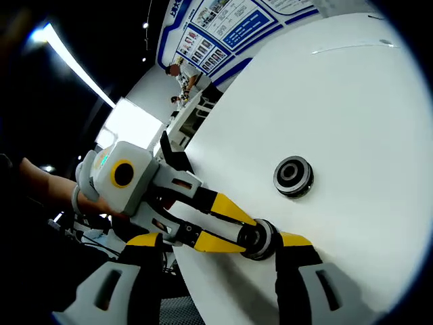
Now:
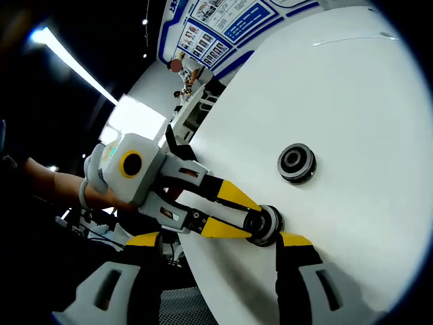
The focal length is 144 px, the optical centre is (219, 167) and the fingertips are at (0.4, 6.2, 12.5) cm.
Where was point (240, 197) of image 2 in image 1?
[234, 211]
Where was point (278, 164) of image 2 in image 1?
[274, 177]
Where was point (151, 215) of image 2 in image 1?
[143, 226]
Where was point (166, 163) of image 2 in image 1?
[158, 173]
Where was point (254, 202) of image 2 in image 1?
[248, 216]
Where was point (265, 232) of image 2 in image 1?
[260, 247]
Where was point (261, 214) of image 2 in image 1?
[256, 228]
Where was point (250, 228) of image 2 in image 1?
[244, 242]
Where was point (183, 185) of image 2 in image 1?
[176, 195]
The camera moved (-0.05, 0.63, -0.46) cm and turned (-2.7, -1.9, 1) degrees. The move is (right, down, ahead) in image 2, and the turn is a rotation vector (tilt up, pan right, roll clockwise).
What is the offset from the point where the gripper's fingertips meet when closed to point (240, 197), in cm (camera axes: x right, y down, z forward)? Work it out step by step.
Match in image 1: (234, 211)
Lens distortion: small
With the camera's turn undone = (234, 211) rotated by (2.7, 1.9, -1) degrees = (239, 204)
Shift in y = 204 − 197 = 7 px, too small to triangulate
Estimated depth ≈ 13.5 cm
Right of the camera = (x − centre x) × depth / focal length = (240 − 219) × 13.5 / 144 = 2.0 cm
Down from the camera = (y − centre y) × depth / focal length = (197 − 167) × 13.5 / 144 = 2.8 cm
From the fingertips = (right, down, depth) − fingertips = (2.0, 2.8, 13.5) − (0.4, 6.2, 12.5) = (1.6, -3.4, 1.0) cm
Between the fingers? no
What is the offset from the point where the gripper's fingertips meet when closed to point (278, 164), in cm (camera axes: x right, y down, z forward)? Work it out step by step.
Match in image 1: (274, 177)
Lens distortion: small
With the camera's turn undone = (274, 177) rotated by (2.7, 1.9, -1) degrees = (280, 169)
Shift in y = 169 − 164 = 5 px, too small to triangulate
Estimated depth ≈ 14.8 cm
Right of the camera ≈ 6.5 cm
Down from the camera ≈ -0.4 cm
From the fingertips = (right, down, depth) − fingertips = (6.5, -0.4, 14.8) − (0.4, 6.2, 12.5) = (6.1, -6.6, 2.3) cm
Between the fingers? no
